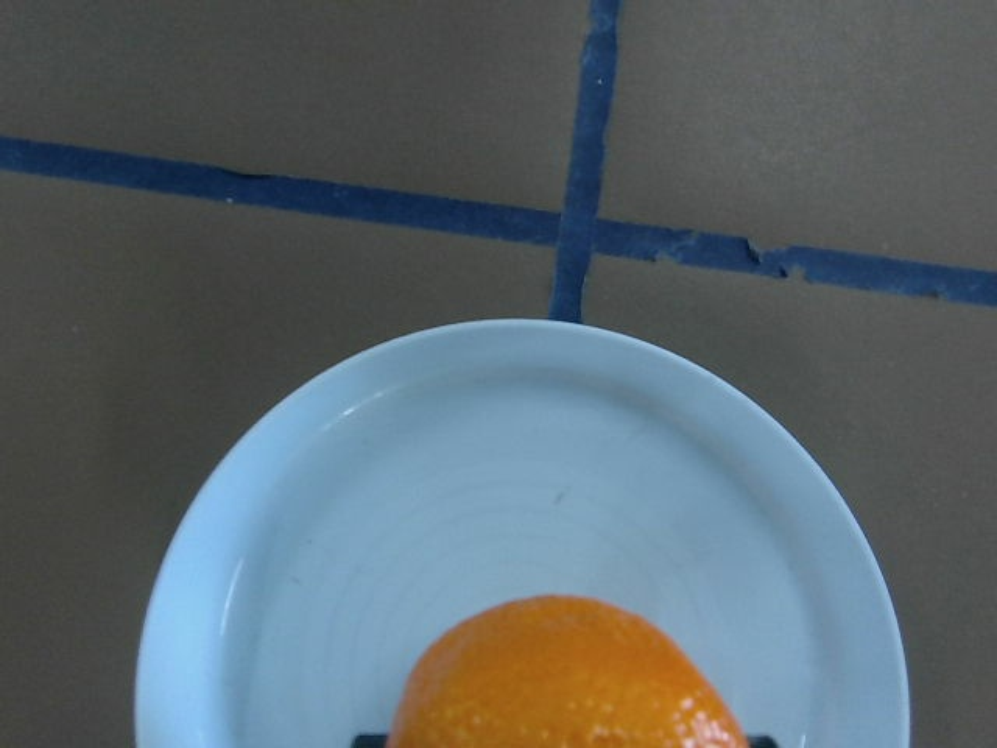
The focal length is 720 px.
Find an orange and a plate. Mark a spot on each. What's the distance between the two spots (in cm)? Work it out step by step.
Orange: pixel (555, 670), depth ≈ 13.6 cm
Plate: pixel (465, 468), depth ≈ 19.5 cm
Gap in the image plane ≈ 3.6 cm
Depth gap = 19.5 - 13.6 = 5.9 cm
Distance = √(gap in the image plane² + depth gap²) = √(3.6² + 5.9²) = 6.9 cm
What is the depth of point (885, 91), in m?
0.202
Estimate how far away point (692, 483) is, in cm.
19.1
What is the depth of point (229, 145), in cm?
20.9
